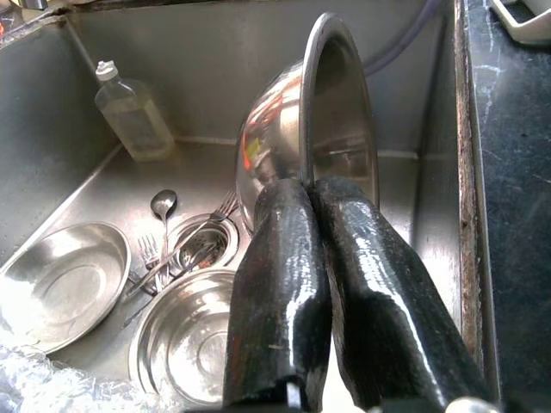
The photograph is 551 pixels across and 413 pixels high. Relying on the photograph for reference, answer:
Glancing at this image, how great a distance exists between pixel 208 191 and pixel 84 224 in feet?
0.568

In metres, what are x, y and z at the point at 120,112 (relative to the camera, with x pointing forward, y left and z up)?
(0.510, 0.230, 0.126)

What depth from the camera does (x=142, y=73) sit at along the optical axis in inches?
20.09

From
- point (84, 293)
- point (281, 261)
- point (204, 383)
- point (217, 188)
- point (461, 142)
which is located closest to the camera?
point (281, 261)

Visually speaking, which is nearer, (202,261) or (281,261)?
(281,261)

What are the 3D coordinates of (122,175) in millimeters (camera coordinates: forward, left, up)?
(575, 254, 35)

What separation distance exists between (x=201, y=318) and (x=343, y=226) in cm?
32.9

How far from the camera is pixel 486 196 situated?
129mm

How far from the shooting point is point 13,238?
48.4cm

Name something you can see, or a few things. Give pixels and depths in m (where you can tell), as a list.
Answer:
- steel sink [216, 60]
- small round stainless-steel bowl [293, 138]: 0.114 m

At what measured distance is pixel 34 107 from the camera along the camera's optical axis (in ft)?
1.600

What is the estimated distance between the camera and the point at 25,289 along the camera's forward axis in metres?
0.434

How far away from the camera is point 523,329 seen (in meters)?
0.100

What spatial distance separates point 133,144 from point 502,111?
511 millimetres

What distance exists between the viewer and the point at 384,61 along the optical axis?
37.4cm

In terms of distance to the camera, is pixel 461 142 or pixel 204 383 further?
pixel 204 383

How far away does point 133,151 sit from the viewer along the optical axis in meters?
0.557

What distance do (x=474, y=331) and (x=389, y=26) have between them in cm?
33.7
